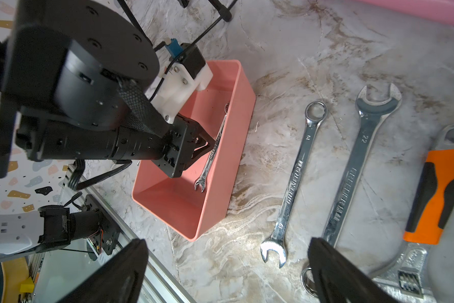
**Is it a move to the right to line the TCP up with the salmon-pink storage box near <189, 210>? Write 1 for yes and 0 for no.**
0

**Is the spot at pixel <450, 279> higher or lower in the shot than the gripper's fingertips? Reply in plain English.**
In the shot, the spot at pixel <450, 279> appears lower than the gripper's fingertips.

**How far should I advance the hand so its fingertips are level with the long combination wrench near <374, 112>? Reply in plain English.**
Still 14.5 centimetres.

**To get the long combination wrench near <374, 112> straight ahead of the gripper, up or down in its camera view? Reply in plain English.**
Up in the wrist-cam view.

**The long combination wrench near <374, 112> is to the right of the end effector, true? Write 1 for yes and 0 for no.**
1

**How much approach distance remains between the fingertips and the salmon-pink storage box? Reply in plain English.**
Estimated 17.0 centimetres.

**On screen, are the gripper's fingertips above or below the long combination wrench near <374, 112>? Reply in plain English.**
The gripper's fingertips appear below the long combination wrench near <374, 112> in the photo.

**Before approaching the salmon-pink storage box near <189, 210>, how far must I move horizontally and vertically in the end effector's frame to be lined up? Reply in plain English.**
Shift 7.4 centimetres left and 14.4 centimetres down.

